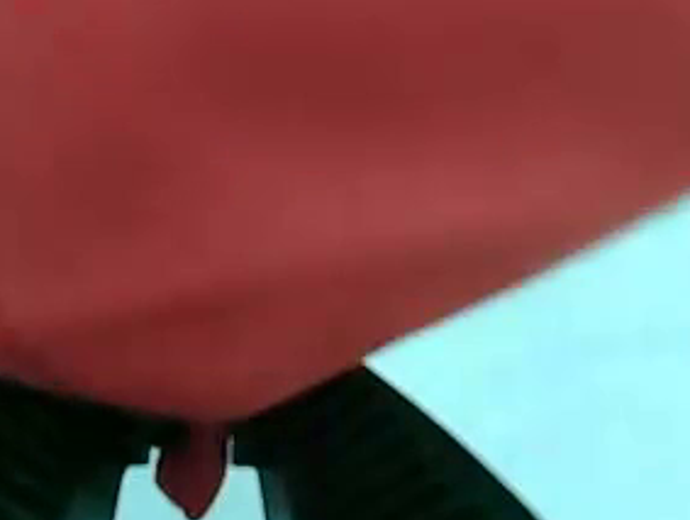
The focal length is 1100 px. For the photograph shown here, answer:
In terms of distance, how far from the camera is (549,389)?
16.3cm

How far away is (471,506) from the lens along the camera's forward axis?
9.9 centimetres

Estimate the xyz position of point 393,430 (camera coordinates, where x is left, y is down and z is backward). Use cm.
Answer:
(-0.5, 1.6, -10.9)

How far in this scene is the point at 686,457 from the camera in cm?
17.7

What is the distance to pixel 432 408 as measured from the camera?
0.530ft

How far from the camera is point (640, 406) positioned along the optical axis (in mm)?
169

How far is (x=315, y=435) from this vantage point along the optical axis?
0.109 metres

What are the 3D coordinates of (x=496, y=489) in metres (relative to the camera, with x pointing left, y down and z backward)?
(-0.013, 0.020, -0.100)

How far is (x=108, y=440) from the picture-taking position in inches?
4.20

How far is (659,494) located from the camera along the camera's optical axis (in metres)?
0.181

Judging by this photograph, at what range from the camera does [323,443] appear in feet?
0.353
